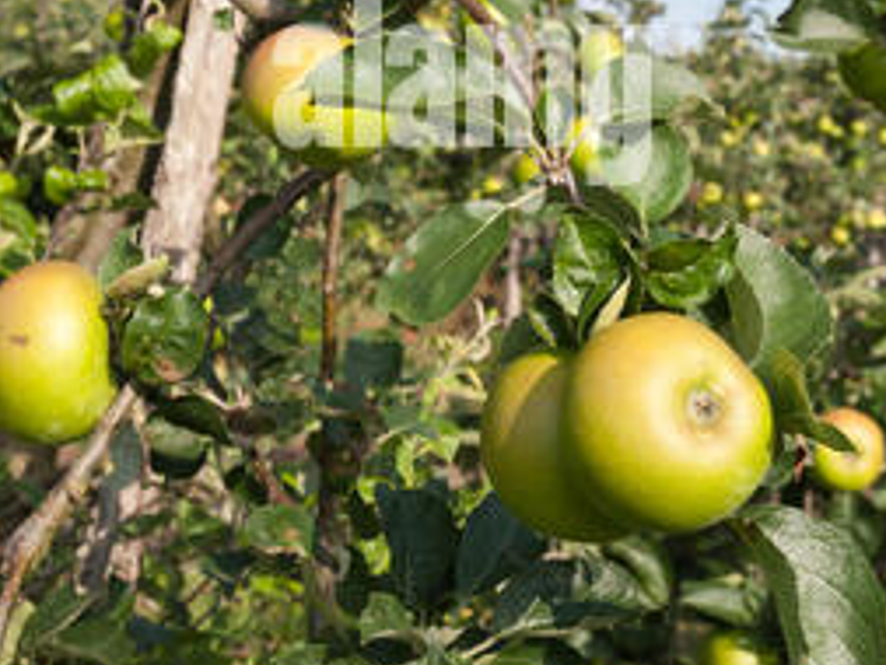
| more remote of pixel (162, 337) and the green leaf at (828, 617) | pixel (162, 337) |
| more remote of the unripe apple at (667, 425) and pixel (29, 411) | pixel (29, 411) |
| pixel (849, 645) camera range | 0.48 metres |
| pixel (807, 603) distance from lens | 0.48 metres |
